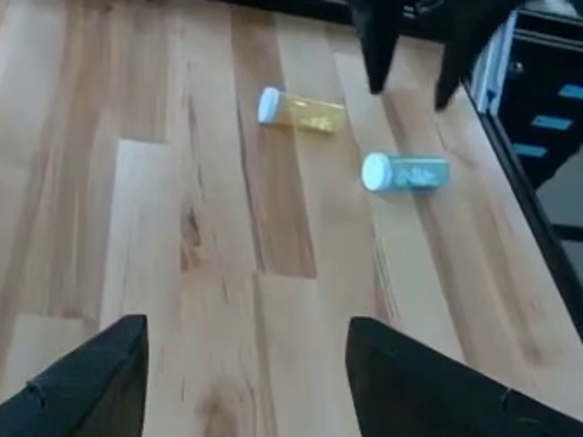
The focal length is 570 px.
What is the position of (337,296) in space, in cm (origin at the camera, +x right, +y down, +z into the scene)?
(2.7, 4.8, 35.7)

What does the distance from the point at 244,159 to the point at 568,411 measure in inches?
10.14

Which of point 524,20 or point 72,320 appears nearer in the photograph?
point 72,320

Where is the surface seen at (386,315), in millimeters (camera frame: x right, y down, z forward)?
(57, 60, 360)

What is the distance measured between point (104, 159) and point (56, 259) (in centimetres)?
8.6

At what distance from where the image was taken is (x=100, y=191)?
0.347m

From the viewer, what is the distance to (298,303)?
0.343 m

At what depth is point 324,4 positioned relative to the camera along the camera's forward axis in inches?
21.82

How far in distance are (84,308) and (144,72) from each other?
0.214 m

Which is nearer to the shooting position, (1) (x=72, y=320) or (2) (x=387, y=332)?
(2) (x=387, y=332)

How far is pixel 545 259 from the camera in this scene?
44.1cm

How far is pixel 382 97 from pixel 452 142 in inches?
2.76

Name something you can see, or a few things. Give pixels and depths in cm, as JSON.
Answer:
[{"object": "tabletop", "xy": [83, 208], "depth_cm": 33.5}]

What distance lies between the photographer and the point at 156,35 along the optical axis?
1.534 ft

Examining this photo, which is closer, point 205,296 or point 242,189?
point 205,296

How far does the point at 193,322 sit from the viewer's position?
311 mm

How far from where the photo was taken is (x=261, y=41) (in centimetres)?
51.0

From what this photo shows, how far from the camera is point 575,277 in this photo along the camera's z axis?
0.438m
